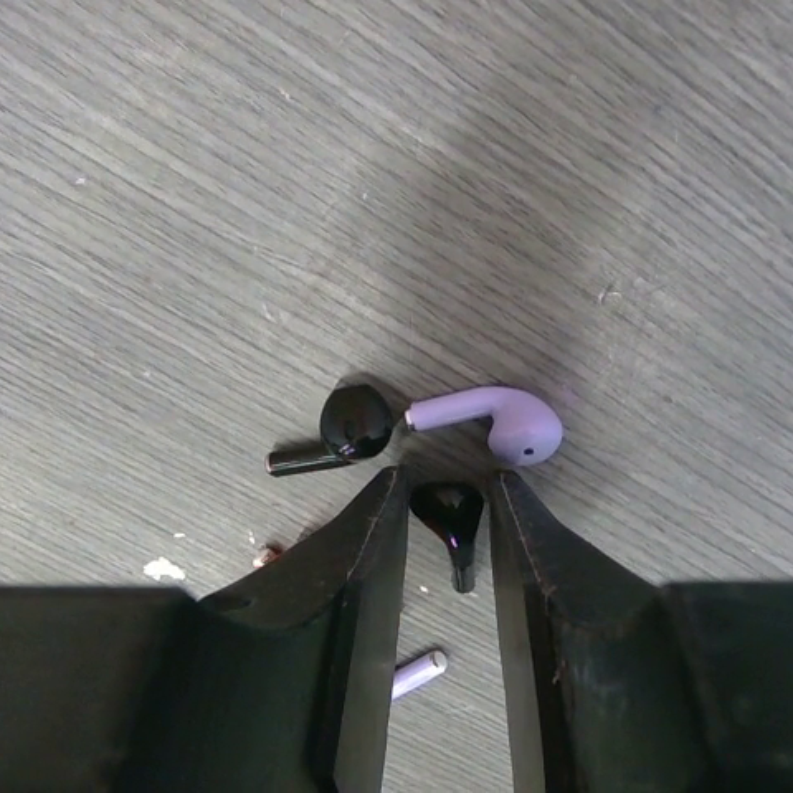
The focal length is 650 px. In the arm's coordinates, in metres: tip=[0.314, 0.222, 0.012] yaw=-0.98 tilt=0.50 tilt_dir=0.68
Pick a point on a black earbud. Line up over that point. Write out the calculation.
Black earbud: at (443, 506)
Going straight down, the gripper lands at: (447, 481)
Offset right in the image ≈ 0.000 m
Offset up in the image ≈ -0.004 m
Image right, in the arm's axes = (cos(yaw), sin(yaw)) = (cos(-0.98), sin(-0.98)) = (0.557, -0.830)
Image up, in the arm's axes = (-sin(yaw), cos(yaw)) = (0.830, 0.557)
Move = offset right · image right + offset up · image up = 0.000 · (0.557, -0.830) + (-0.004) · (0.830, 0.557) = (-0.003, -0.002) m
Goal = tip + move = (0.314, 0.222) + (-0.003, -0.002) = (0.311, 0.220) m
Distance to move = √((-0.003)² + (-0.002)²) = 0.004 m
Lined up to begin with (within 0.02 m)? 0.004 < 0.02, so yes
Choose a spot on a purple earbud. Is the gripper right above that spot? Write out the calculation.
Purple earbud: at (499, 423)
Going straight down, the gripper lands at: (447, 481)
Offset right in the image ≈ 0.012 m
Offset up in the image ≈ 0.017 m
Image right, in the arm's axes = (cos(yaw), sin(yaw)) = (cos(-0.98), sin(-0.98)) = (0.557, -0.830)
Image up, in the arm's axes = (-sin(yaw), cos(yaw)) = (0.830, 0.557)
Move = offset right · image right + offset up · image up = 0.012 · (0.557, -0.830) + 0.017 · (0.830, 0.557) = (0.021, 0.000) m
Goal = tip + move = (0.314, 0.222) + (0.021, 0.000) = (0.335, 0.222) m
Distance to move = √(0.021² + 0.000²) = 0.021 m
Lined up (within 0.02 m)? 0.021 ≥ 0.02, so no
